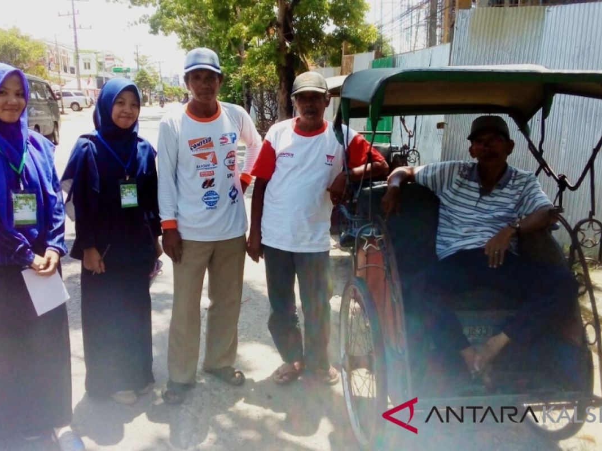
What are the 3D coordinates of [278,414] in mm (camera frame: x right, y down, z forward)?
(-128, 1073, 3012)

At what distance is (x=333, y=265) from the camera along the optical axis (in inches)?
221

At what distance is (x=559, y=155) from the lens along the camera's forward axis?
545 cm

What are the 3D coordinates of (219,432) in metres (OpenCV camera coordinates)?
(-0.43, 1.10, 2.83)

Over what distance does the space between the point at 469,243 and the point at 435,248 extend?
0.27 meters

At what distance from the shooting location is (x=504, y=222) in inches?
118

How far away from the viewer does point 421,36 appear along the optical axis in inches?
1058

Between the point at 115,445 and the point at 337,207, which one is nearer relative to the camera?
the point at 115,445

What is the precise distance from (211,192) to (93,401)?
1.40 metres

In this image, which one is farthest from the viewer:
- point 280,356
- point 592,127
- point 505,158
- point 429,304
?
point 592,127

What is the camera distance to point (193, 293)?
3071 mm

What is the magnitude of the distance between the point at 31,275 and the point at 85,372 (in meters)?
1.21

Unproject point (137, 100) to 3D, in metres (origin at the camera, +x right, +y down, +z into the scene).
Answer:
(-0.87, -0.66, 2.81)

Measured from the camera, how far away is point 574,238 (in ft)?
8.09

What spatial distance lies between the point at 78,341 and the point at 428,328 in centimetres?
257

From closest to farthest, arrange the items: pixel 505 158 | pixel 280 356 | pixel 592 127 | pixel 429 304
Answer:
1. pixel 429 304
2. pixel 505 158
3. pixel 280 356
4. pixel 592 127

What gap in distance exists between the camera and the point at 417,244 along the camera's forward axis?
126 inches

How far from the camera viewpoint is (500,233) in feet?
8.93

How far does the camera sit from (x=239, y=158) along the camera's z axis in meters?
14.3

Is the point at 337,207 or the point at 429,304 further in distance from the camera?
the point at 337,207

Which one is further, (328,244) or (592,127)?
(592,127)

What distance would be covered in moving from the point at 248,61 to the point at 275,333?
8.64 metres

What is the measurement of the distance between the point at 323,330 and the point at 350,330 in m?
0.31
